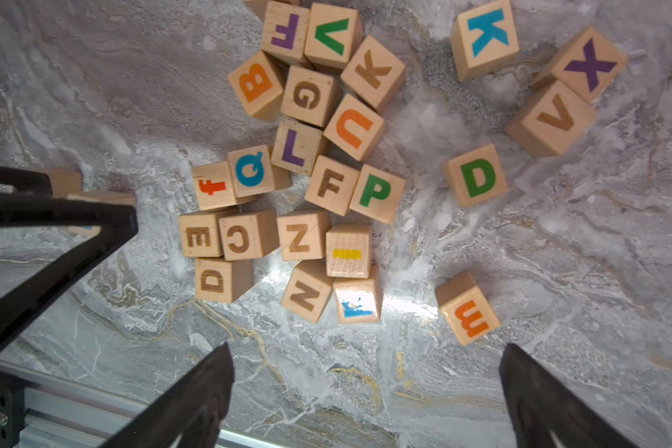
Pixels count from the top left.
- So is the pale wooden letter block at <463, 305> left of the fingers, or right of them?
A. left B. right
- B.
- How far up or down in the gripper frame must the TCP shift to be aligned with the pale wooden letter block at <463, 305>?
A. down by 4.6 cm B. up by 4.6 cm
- A.
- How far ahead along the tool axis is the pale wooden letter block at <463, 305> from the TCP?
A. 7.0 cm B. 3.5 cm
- A.
